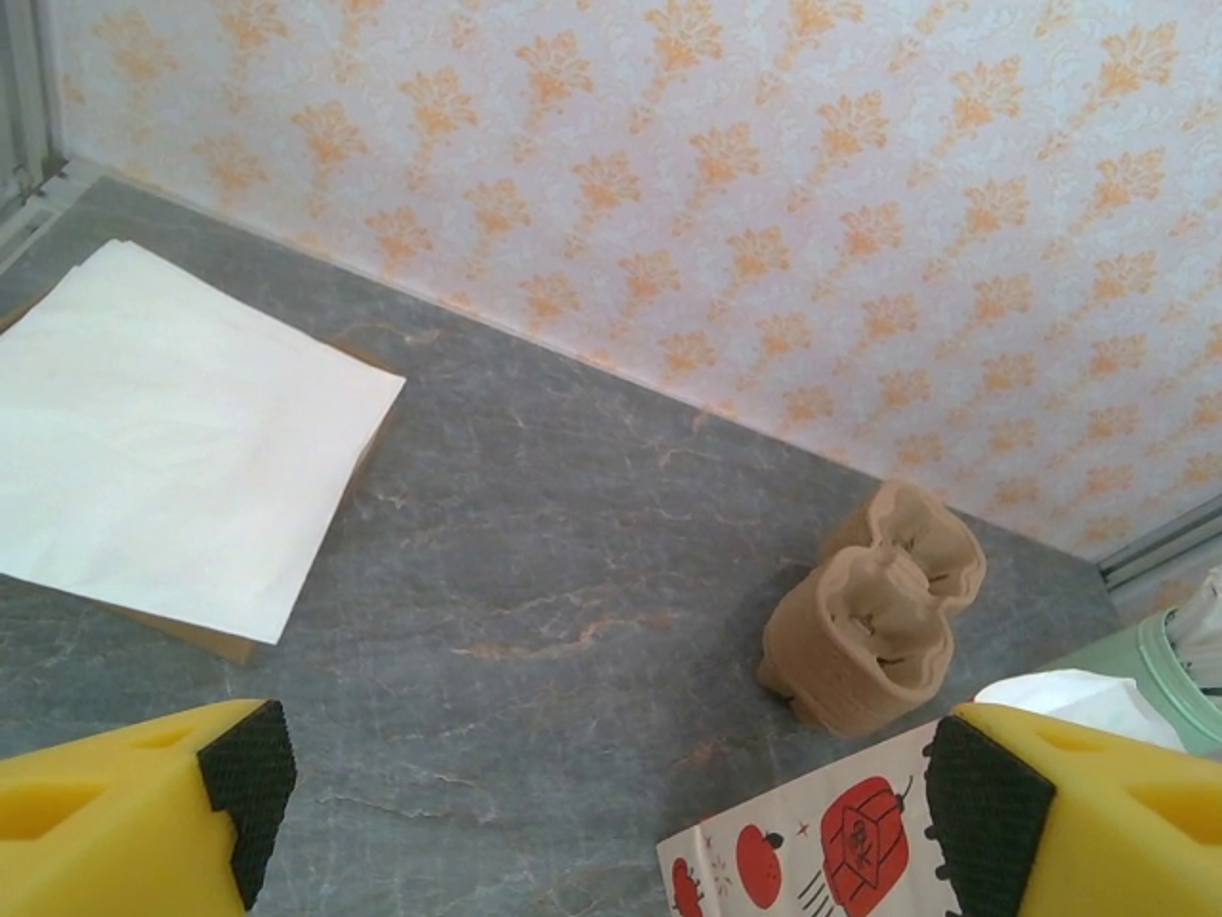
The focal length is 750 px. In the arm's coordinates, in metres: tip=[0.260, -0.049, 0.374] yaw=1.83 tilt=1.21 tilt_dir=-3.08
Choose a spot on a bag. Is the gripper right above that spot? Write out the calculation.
Bag: at (821, 849)
Where the gripper would land: below the picture
Gap right in the picture ≈ 0.207 m
Gap up in the picture ≈ 0.052 m
Picture right, in the arm's axes = (cos(yaw), sin(yaw)) = (cos(1.83), sin(1.83)) = (-0.256, 0.967)
Picture up, in the arm's axes = (-sin(yaw), cos(yaw)) = (-0.967, -0.256)
Move = gap right × picture right + gap up × picture up = 0.207 × (-0.256, 0.967) + 0.052 × (-0.967, -0.256) = (-0.103, 0.187) m
Goal = tip + move = (0.260, -0.049) + (-0.103, 0.187) = (0.157, 0.138) m
Length of the move = √((-0.103)² + 0.187²) = 0.213 m
Lined up (within 0.02 m)? 0.213 ≥ 0.02, so no
